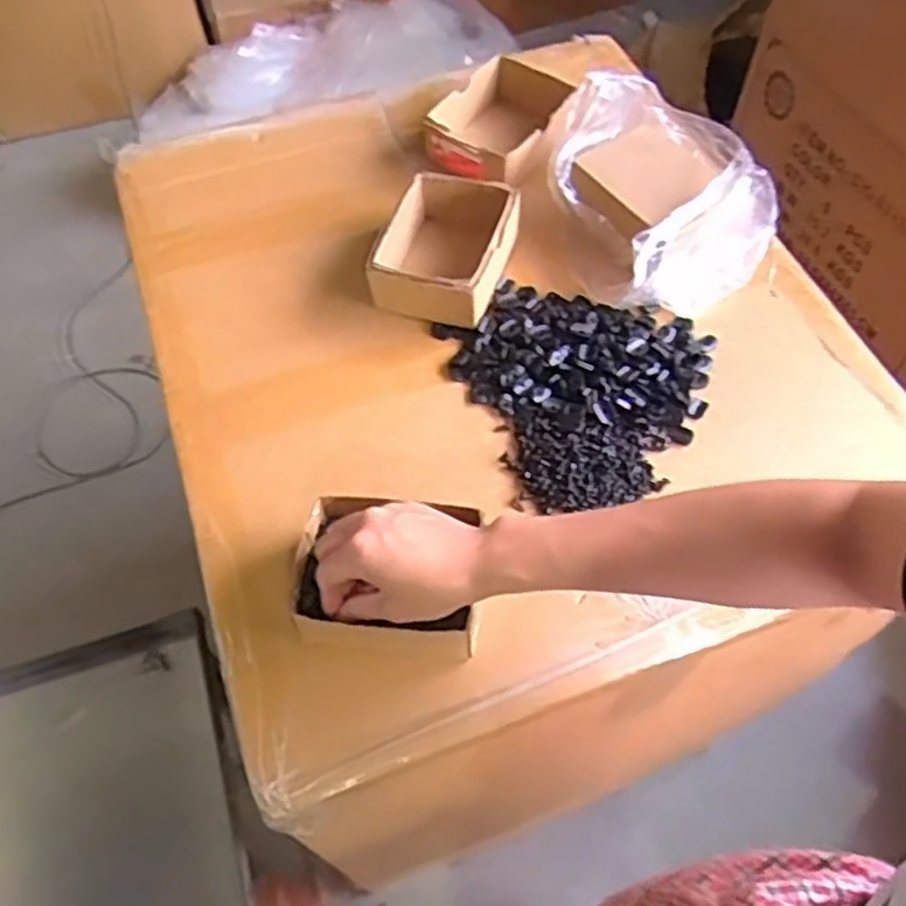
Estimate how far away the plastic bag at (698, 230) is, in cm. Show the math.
Edges: (642, 76), (642, 306)
Real size ≈ 21.9 cm
Apparent size = 306 − 76 = 230 px
Focal length ≈ 800 px
Distance = focal length × real size ÷ apparent size = 800 × 21.9 ÷ 230 = 76.2 cm
